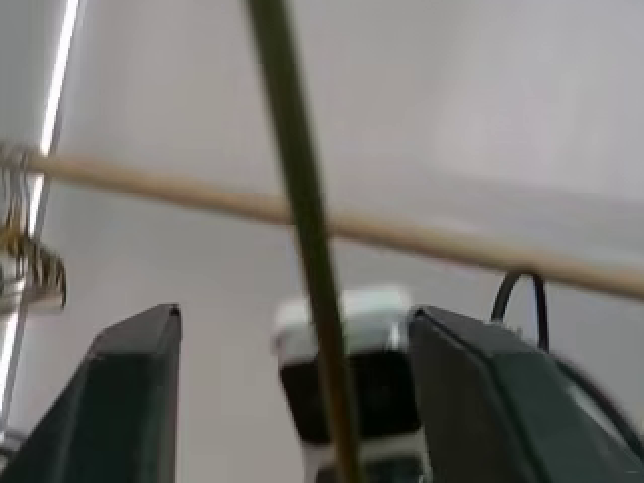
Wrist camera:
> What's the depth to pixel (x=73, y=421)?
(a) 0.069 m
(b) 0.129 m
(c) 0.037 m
(a) 0.069 m
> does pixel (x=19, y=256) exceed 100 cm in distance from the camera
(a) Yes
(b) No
(b) No
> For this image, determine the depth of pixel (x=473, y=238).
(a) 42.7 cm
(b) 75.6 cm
(b) 75.6 cm
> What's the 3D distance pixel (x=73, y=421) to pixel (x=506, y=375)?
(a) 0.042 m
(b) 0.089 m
(a) 0.042 m
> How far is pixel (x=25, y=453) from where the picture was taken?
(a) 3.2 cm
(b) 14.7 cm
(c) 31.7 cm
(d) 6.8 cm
(d) 6.8 cm
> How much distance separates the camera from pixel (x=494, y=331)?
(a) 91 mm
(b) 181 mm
(a) 91 mm
